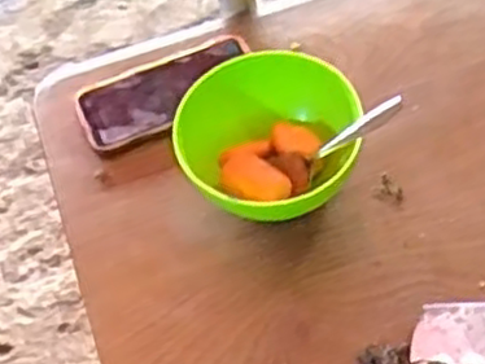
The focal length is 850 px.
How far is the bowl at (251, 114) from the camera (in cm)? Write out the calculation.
Endpoints: (171, 140), (363, 140)
True size ≈ 16.1 cm
Size in pixels = 363 - 171 = 192 px
Distance from the camera = focal length × true size / size in pixels = 850 × 16.1 / 192 = 71.3 cm
